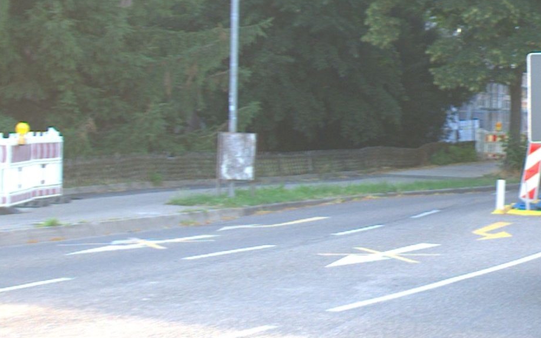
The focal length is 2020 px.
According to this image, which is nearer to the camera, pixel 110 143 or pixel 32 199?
pixel 32 199

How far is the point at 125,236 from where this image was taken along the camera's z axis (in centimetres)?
2569

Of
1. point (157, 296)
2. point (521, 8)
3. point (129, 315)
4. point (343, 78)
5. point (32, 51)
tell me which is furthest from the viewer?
point (343, 78)

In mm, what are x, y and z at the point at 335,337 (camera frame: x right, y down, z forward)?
(473, 1222, 14718)

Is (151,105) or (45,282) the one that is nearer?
(45,282)

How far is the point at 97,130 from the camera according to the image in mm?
41416

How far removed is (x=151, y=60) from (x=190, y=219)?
42.6 feet

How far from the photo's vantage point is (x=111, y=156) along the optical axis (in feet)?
138

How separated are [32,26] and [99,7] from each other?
1.86 m

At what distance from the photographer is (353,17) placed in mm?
63185

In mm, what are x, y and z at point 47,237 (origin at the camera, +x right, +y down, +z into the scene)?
(-2734, 831, 24968)

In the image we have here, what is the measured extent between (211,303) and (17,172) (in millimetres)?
12773

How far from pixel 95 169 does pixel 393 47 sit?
93.4 ft

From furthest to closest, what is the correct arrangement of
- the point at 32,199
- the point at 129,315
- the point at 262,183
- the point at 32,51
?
the point at 32,51
the point at 262,183
the point at 32,199
the point at 129,315

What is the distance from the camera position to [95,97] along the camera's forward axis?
42676mm

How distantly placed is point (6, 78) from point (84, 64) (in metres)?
1.68

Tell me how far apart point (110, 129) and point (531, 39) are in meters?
14.0

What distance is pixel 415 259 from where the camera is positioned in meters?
23.0

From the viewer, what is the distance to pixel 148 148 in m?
42.4

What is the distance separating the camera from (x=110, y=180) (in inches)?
1505

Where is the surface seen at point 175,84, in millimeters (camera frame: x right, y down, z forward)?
(-2026, -1803, 43335)

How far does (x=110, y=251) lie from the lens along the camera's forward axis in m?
22.9

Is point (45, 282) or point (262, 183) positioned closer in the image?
point (45, 282)
